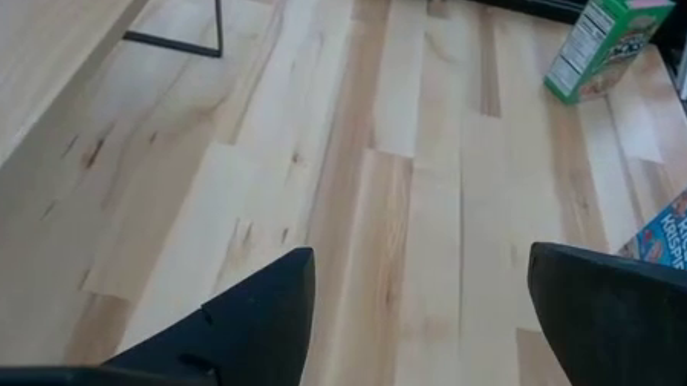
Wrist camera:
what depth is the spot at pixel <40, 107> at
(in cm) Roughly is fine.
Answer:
Roughly 23cm.
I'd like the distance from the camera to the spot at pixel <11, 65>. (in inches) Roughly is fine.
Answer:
Looks like 10in.
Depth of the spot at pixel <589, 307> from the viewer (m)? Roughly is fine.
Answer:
0.08m or so.
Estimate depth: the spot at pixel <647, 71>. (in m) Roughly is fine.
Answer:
It's 0.61m away.
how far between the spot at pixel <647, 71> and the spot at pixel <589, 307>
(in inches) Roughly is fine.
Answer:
I'd say 26in.
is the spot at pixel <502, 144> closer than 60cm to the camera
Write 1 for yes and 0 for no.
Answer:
1
